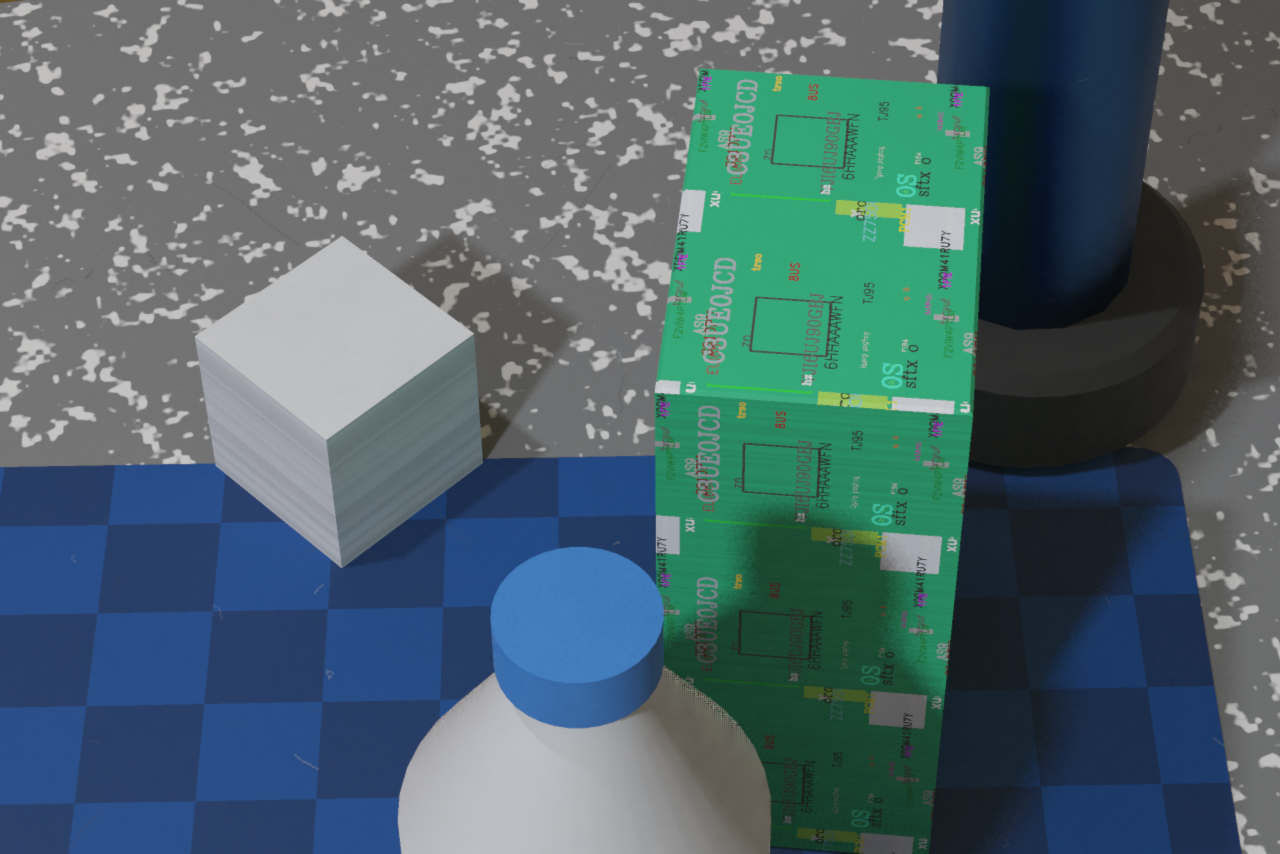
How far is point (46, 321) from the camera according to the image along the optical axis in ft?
2.876

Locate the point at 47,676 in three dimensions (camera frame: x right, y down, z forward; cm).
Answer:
(-14.5, 6.1, 79.7)

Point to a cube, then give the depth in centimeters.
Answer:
[341, 399], 79.1 centimeters

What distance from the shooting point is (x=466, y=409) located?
0.821 metres

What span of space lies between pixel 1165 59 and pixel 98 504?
33.5 cm

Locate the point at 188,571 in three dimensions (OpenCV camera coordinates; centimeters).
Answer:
(-11.3, 3.6, 81.8)

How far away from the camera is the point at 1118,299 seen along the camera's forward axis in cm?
82.9

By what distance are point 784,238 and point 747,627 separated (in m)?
0.086

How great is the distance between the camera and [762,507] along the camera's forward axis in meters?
0.670

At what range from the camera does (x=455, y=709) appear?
60.7 cm

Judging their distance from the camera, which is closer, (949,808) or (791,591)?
(791,591)

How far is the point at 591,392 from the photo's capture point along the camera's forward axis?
2.814 ft

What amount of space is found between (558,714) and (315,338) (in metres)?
0.262

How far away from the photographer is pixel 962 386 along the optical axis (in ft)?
2.119

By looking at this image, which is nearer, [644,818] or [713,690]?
[644,818]

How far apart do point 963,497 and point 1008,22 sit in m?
0.142

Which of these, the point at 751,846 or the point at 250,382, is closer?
the point at 751,846

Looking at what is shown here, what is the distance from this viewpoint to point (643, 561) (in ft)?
2.687
